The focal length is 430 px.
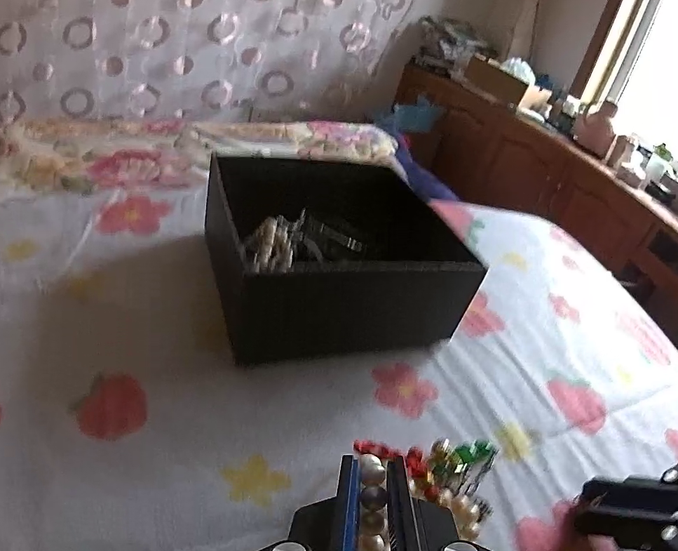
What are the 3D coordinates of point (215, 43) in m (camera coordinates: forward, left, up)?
(1.678, 0.555, 1.059)

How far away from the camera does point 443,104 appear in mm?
1880

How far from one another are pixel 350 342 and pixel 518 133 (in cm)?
159.6

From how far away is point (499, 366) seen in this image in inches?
9.61

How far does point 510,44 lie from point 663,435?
6.895 ft

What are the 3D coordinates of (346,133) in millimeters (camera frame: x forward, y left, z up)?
(1344, -16, 463)

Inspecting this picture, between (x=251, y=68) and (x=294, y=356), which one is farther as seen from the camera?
(x=251, y=68)

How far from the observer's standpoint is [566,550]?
0.488ft

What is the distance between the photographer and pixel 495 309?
294 millimetres

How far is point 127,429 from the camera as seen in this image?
0.513 ft

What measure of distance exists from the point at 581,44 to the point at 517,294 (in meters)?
1.970

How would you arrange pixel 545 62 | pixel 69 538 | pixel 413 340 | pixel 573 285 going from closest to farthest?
pixel 69 538 → pixel 413 340 → pixel 573 285 → pixel 545 62

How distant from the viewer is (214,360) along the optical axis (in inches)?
7.79

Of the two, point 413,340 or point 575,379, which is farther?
point 575,379

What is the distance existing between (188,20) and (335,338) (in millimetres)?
1899

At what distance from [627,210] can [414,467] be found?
1350mm

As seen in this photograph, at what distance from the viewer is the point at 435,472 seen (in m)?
0.170

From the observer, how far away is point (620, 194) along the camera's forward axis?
1.164m

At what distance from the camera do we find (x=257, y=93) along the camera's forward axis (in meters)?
1.921

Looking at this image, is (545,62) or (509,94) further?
(545,62)

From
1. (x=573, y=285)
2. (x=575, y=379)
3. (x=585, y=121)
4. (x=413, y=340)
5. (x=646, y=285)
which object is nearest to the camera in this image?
(x=413, y=340)

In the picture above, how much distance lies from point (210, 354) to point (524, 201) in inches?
61.25

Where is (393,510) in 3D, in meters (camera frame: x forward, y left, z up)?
(0.084, -0.012, -0.051)
